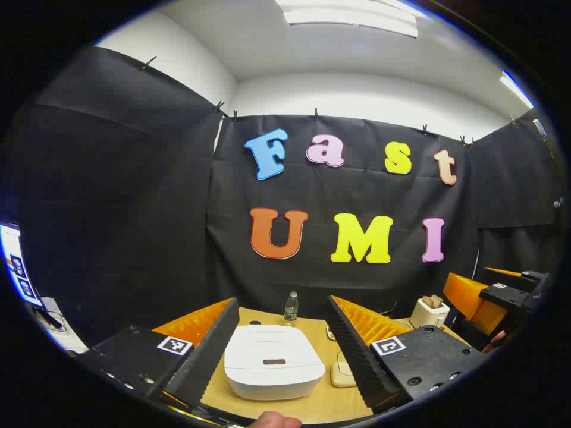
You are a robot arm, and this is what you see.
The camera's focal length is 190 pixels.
Which of these is closer to the viewer: the white holder at column 430, row 310 or point column 289, row 134? the white holder at column 430, row 310
Which of these is closer to the viewer: point column 278, row 99 or point column 169, row 158? point column 169, row 158
Point column 340, row 128 is how far from the camera (meters)? No need to be exact. 1.00 metres
Estimate the distance from the camera to point column 189, row 181. (in meters) No need to be exact. 0.90 metres
Camera distance of point column 328, row 232 (meters)? No need to be exact. 0.94 metres
Quick one: depth of point column 194, row 155 (meters)? No need to be exact. 0.91 metres
Estimate the real-world distance between point column 278, row 99 and the white holder at column 430, row 310. (in meters) No need to be exact. 1.83 metres
